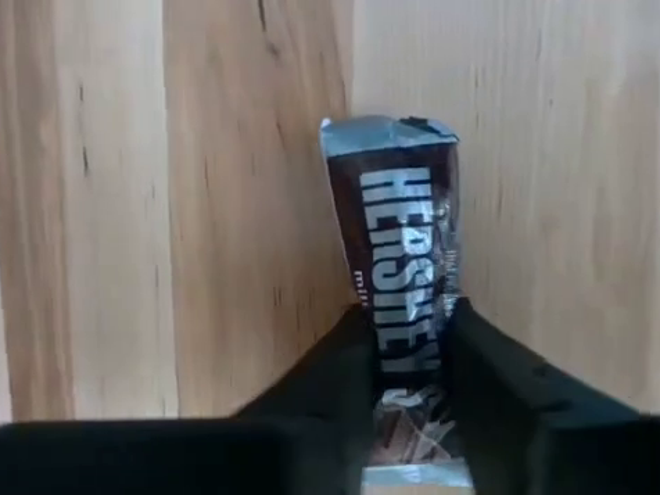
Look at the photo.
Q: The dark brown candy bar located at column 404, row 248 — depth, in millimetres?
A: 77 mm
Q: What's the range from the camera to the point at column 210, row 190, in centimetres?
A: 8.7 cm
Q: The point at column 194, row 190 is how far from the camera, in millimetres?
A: 87 mm
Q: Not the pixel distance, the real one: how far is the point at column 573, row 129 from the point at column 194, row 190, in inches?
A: 2.8 in
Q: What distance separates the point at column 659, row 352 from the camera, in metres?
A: 0.082 m
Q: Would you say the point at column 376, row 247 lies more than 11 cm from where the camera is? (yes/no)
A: no
